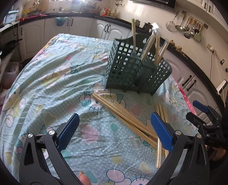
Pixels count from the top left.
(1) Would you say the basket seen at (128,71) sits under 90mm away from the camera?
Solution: no
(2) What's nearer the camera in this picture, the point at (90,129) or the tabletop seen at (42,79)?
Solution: The point at (90,129), I think.
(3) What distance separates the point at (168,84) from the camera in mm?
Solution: Around 373mm.
